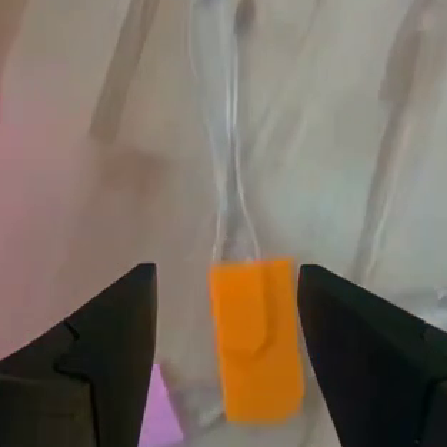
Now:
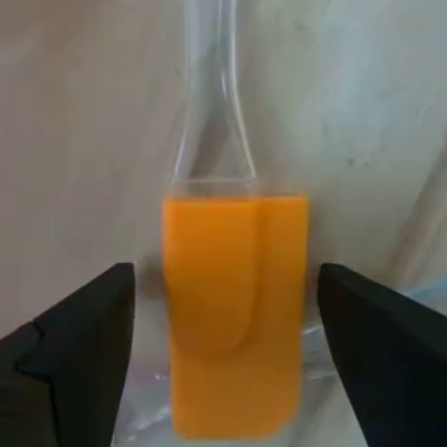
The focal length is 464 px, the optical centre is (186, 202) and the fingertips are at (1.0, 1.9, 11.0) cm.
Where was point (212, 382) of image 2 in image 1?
[247, 373]
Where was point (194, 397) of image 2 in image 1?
[235, 390]
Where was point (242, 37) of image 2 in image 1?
[244, 169]
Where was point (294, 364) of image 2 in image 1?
[296, 364]
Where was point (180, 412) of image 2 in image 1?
[228, 402]
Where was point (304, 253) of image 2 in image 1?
[292, 289]
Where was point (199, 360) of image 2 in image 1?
[236, 365]
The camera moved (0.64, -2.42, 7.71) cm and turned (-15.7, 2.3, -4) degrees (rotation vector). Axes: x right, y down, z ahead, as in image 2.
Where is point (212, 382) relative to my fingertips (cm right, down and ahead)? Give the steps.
In image 1: (247, 373)
Lens distortion: small
With the camera's turn undone = (247, 373) rotated by (15.7, -2.3, 4) degrees = (218, 241)
Shift in y = 241 - 382 = -141 px
Pixels from centre = 241 - 202 = 39 px
Depth = (focal length × move down - pixels from centre × move ahead) / shift = (464 × (-2.42) - 39 × 7.71) / (-141) = (-1122.88 - 300.69) / (-141) = -1423.57 / (-141) = 10.1 cm
Right of the camera = (x - centre x) × depth / focal length = (212 - 186) × 10.1 / 464 = 0.6 cm
Down from the camera = (y - centre y) × depth / focal length = (382 - 202) × 10.1 / 464 = 3.9 cm
From the fingertips = (right, down, depth) - fingertips = (0.6, 3.9, 10.1) - (1.0, 1.9, 11.0) = (-0.4, 2.0, -0.9) cm
Is that point where the fingertips would close? maybe
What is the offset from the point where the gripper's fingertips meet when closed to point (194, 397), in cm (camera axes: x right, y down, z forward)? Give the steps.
In image 1: (235, 390)
Lens distortion: small
With the camera's turn undone = (235, 390) rotated by (15.7, -2.3, 4) degrees = (205, 256)
Shift in y = 256 - 397 = -141 px
Pixels from centre = 256 - 202 = 54 px
Depth = (focal length × move down - pixels from centre × move ahead) / shift = (464 × (-2.42) - 54 × 7.71) / (-141) = (-1122.88 - 416.34) / (-141) = -1539.22 / (-141) = 10.9 cm
Right of the camera = (x - centre x) × depth / focal length = (194 - 186) × 10.9 / 464 = 0.2 cm
Down from the camera = (y - centre y) × depth / focal length = (397 - 202) × 10.9 / 464 = 4.6 cm
From the fingertips = (right, down, depth) - fingertips = (0.2, 4.6, 10.9) - (1.0, 1.9, 11.0) = (-0.8, 2.7, -0.1) cm
Is that point where the fingertips would close? no
